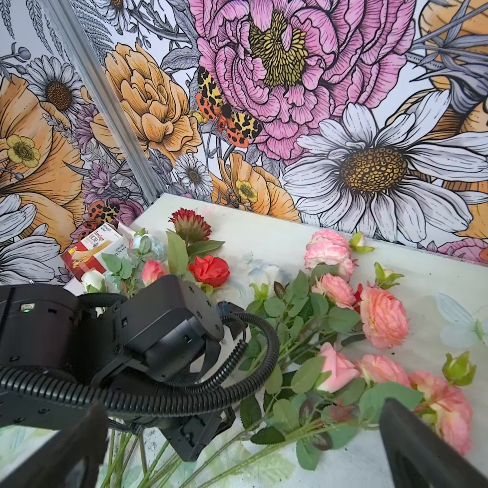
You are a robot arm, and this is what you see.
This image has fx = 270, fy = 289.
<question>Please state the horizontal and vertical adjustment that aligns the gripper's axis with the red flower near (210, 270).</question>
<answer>63 mm left, 161 mm down</answer>
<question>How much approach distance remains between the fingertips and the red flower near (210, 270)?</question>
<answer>378 mm</answer>
